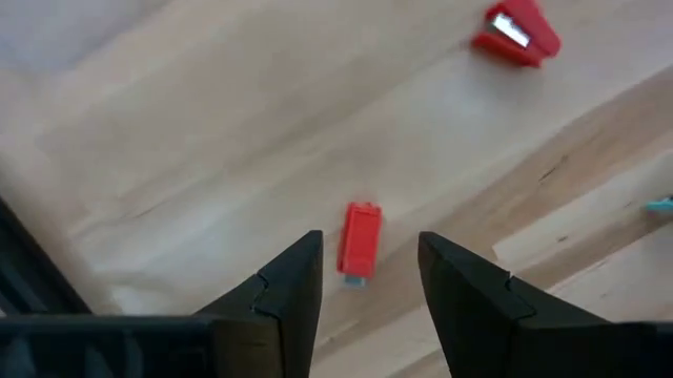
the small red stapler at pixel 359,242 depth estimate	179 mm
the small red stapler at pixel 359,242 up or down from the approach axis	down
